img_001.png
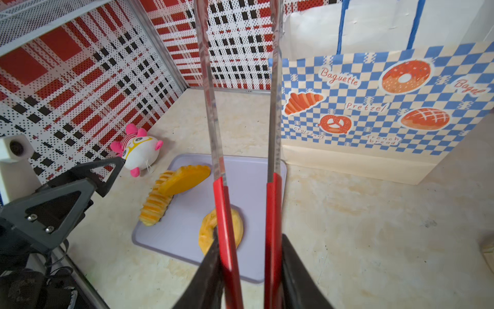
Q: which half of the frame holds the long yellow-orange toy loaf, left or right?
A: left
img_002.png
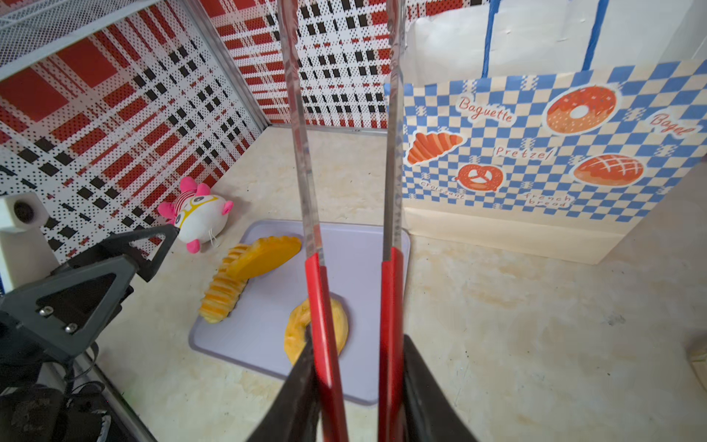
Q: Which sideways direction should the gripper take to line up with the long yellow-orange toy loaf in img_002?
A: left
